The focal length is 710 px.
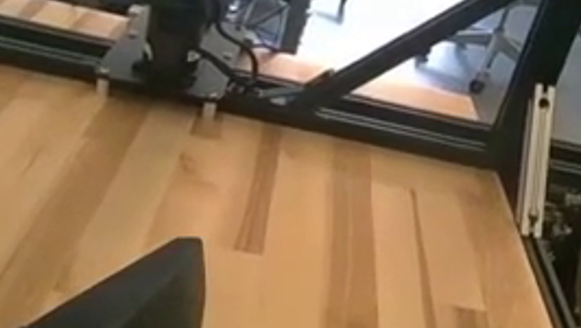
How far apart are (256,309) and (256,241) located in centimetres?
7.9

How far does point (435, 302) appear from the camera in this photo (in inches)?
21.92

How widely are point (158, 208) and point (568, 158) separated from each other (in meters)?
0.472

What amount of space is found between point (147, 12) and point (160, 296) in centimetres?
72.8

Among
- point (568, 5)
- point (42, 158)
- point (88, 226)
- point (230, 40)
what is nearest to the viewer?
point (88, 226)

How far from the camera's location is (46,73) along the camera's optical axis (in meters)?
0.746

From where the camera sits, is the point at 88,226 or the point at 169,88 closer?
the point at 88,226

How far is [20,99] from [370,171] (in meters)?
0.345

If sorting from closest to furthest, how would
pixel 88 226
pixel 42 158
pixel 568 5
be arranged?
pixel 88 226 → pixel 42 158 → pixel 568 5

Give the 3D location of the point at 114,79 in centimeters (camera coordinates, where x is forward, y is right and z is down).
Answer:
(73.2, -17.7, -8.6)

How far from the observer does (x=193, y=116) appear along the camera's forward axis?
2.411ft

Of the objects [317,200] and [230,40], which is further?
[230,40]

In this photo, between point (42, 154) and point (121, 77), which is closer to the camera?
point (42, 154)

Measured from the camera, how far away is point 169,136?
0.690 m

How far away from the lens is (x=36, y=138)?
63.8 centimetres

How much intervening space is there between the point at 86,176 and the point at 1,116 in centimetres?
11.8

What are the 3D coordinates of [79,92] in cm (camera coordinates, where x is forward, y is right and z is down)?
(72.7, -21.0, -7.2)

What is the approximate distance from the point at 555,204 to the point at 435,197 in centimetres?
18.4

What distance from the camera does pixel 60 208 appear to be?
564 mm

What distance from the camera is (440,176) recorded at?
2.409 ft

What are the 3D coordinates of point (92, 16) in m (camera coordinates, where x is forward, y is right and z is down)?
(0.864, -0.236, -0.177)

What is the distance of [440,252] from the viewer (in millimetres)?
615

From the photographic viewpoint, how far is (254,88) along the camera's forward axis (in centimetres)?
77.2
